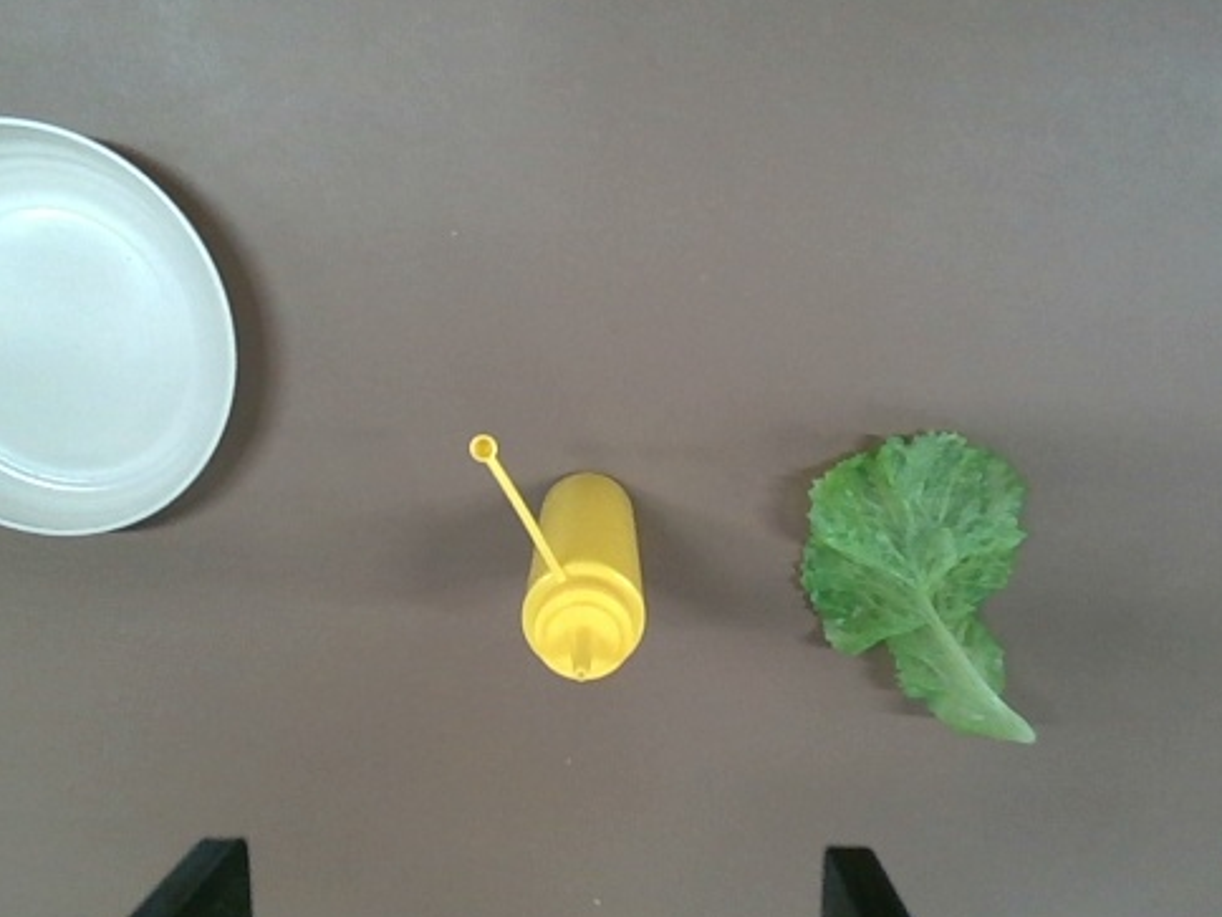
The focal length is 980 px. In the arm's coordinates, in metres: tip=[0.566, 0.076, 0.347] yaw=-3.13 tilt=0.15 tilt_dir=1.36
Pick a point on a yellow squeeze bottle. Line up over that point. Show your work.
Yellow squeeze bottle: at (584, 589)
Spot straight below the gripper: (604, 448)
Error right in the image ≈ -0.004 m
Error up in the image ≈ -0.024 m
Image right, in the arm's axes = (cos(yaw), sin(yaw)) = (cos(-3.13), sin(-3.13)) = (-1.000, -0.012)
Image up, in the arm's axes = (-sin(yaw), cos(yaw)) = (0.012, -1.000)
Move = error right × image right + error up × image up = -0.004 × (-1.000, -0.012) + (-0.024) × (0.012, -1.000) = (0.004, 0.024) m
Target = tip + move = (0.566, 0.076) + (0.004, 0.024) = (0.570, 0.100) m
Length of the move = √(0.004² + 0.024²) = 0.024 m
Lined up to begin with (within 0.02 m)? 0.024 ≥ 0.02, so no
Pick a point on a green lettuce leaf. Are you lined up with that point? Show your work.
Green lettuce leaf: at (915, 519)
Spot straight below the gripper: (604, 448)
Error right in the image ≈ 0.156 m
Error up in the image ≈ -0.034 m
Image right, in the arm's axes = (cos(yaw), sin(yaw)) = (cos(-3.13), sin(-3.13)) = (-1.000, -0.012)
Image up, in the arm's axes = (-sin(yaw), cos(yaw)) = (0.012, -1.000)
Move = error right × image right + error up × image up = 0.156 × (-1.000, -0.012) + (-0.034) × (0.012, -1.000) = (-0.156, 0.032) m
Target = tip + move = (0.566, 0.076) + (-0.156, 0.032) = (0.410, 0.108) m
Length of the move = √((-0.156)² + 0.032²) = 0.159 m
Lined up (within 0.02 m)? 0.159 ≥ 0.02, so no
